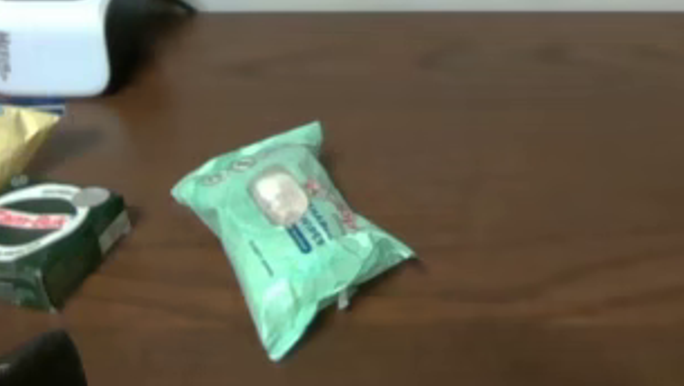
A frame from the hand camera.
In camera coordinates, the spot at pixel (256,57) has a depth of 544 millimeters.
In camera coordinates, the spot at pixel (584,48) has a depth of 526 millimeters.
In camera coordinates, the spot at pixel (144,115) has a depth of 483 millimeters.
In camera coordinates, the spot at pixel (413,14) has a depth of 592 millimeters.
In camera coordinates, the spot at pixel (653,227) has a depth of 358 millimeters.
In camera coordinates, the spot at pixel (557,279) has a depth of 334 millimeters.
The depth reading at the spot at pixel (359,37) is 561 millimeters.
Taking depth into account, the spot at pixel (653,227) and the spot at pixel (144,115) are 318 millimeters apart.
